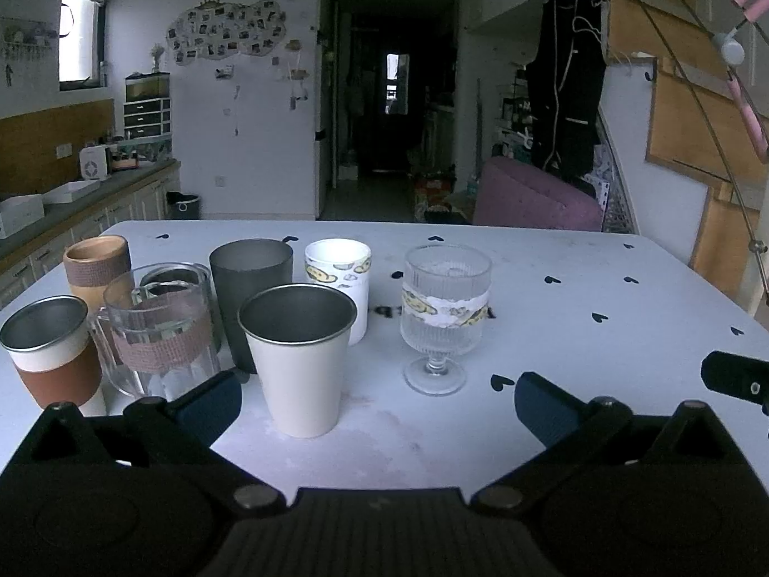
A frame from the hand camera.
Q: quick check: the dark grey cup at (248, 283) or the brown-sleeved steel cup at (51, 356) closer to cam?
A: the brown-sleeved steel cup
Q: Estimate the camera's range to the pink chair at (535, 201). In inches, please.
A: 44.1 inches
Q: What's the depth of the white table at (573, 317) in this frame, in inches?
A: 18.6 inches
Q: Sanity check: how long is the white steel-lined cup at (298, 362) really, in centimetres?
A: 11.3 centimetres
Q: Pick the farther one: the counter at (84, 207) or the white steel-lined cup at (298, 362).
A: the counter
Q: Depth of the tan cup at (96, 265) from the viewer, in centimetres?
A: 30.2 centimetres
